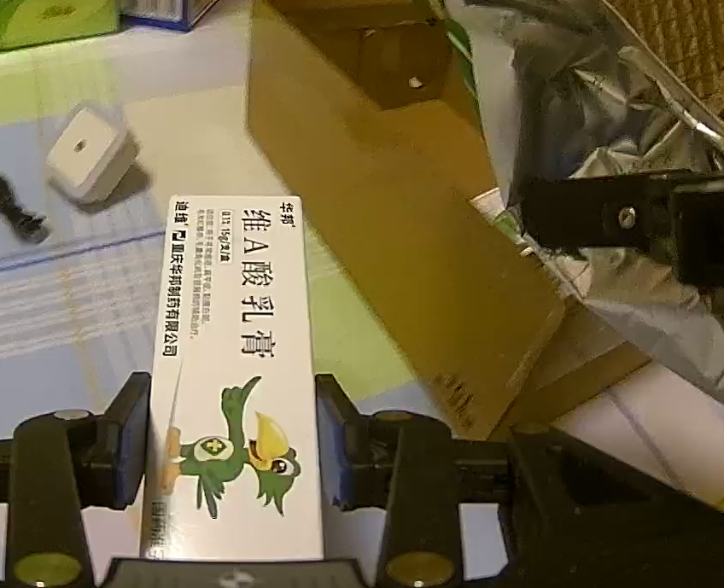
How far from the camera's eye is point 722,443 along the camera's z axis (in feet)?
1.256

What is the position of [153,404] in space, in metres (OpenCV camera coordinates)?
(-0.045, 0.025, 0.133)

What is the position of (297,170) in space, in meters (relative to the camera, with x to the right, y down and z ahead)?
(-0.045, -0.088, 0.448)

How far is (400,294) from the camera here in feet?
1.210

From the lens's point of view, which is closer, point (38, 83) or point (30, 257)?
point (30, 257)

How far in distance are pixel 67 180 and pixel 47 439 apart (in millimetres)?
372

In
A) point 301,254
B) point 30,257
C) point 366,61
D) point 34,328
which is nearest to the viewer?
point 301,254

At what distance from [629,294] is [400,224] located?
19.0cm

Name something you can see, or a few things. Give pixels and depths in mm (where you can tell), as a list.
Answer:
- cardboard box [385,169]: 341 mm
- black cable [9,207]
- padded chair [667,15]: 746 mm
- long white ointment box [240,340]: 147 mm
- foil bag [590,101]: 158 mm
- white square adapter [88,152]: 408 mm

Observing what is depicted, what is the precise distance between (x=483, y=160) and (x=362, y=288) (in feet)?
0.690

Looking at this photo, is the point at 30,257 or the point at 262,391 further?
the point at 30,257

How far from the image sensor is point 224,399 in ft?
0.451

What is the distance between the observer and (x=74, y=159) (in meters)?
0.409

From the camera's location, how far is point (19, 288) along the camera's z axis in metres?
0.365

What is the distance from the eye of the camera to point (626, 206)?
14.7 centimetres

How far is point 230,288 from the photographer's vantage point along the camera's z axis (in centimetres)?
15.5

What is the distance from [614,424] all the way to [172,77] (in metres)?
0.482

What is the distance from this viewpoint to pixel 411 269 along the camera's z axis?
1.147 ft
